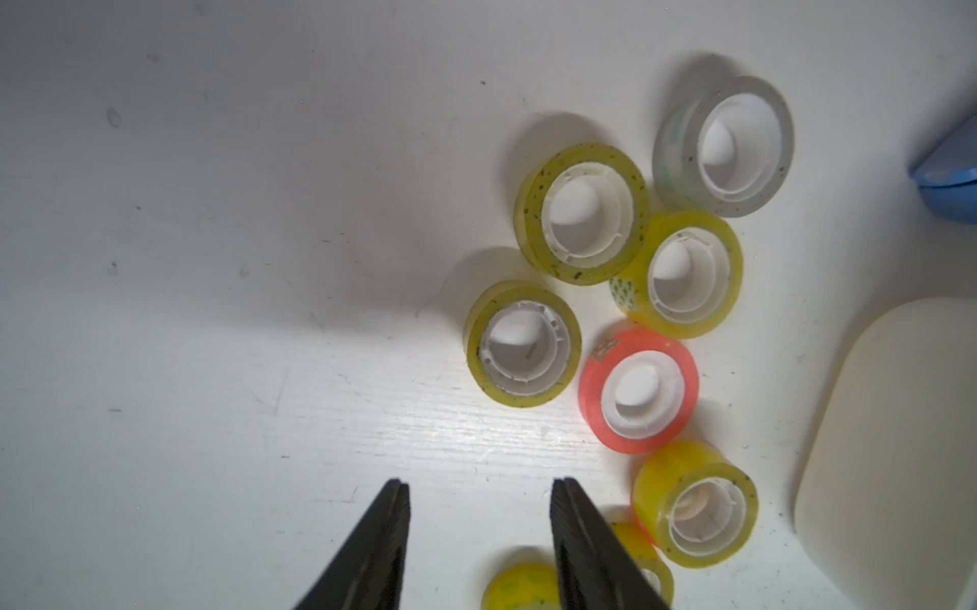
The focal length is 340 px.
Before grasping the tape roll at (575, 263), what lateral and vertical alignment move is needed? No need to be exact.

Right by 3 centimeters and up by 4 centimeters.

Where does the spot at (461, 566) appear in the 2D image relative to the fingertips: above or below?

Below.

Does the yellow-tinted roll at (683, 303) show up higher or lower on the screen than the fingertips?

Higher.

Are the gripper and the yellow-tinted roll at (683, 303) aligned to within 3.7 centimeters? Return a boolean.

False

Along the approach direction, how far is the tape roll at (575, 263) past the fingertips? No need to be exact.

Approx. 6 centimeters.

